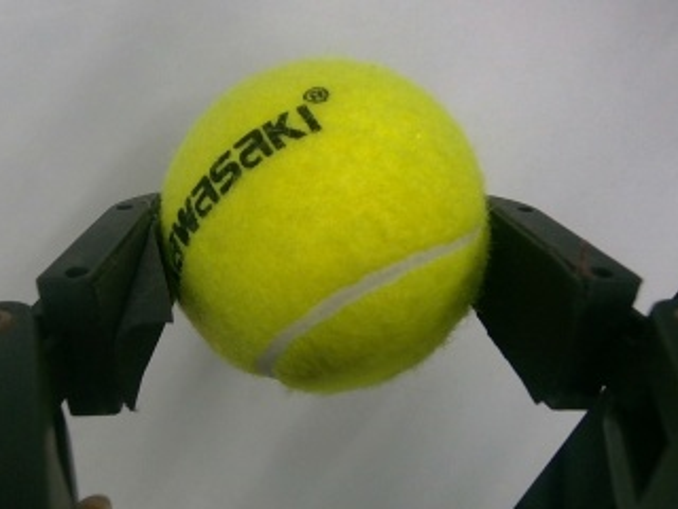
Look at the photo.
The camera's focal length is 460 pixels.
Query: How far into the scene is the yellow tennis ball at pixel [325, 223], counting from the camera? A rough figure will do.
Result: The camera is 6 cm from the yellow tennis ball at pixel [325, 223].
